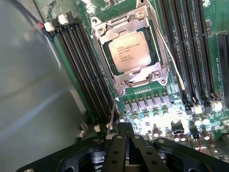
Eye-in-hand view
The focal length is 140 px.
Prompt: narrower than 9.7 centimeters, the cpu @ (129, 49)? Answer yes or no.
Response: yes

